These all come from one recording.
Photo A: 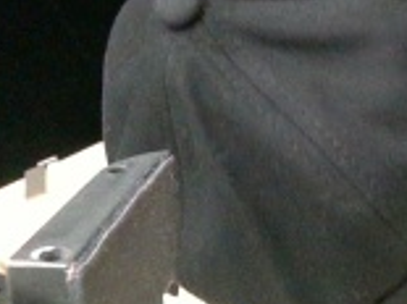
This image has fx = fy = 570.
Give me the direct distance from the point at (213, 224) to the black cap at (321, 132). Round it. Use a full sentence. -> Going straight from the point at (213, 224) to the black cap at (321, 132) covers 2 in.
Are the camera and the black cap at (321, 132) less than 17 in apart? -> yes
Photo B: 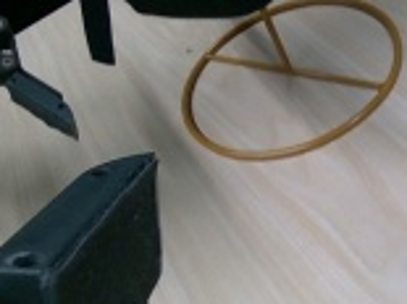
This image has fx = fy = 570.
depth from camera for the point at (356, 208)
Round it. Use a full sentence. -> The distance between the camera and the point at (356, 208) comes out to 12 in.
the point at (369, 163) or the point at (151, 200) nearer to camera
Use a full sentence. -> From the camera's viewpoint, the closer of the point at (369, 163) and the point at (151, 200) is the point at (151, 200).
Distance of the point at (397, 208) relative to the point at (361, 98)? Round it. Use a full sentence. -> The straight-line distance between the point at (361, 98) and the point at (397, 208) is 4 in.
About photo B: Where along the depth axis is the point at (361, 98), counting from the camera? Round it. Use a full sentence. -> The distance from the camera to the point at (361, 98) is 14 in.
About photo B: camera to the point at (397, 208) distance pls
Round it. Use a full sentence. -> The photo places the point at (397, 208) at a depth of 11 in.
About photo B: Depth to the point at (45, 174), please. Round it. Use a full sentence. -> The point at (45, 174) lies at roughly 17 in from the camera.
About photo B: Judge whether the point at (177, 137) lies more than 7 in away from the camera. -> yes
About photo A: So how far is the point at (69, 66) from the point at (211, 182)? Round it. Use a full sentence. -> The straight-line distance between the point at (69, 66) and the point at (211, 182) is 43 in.
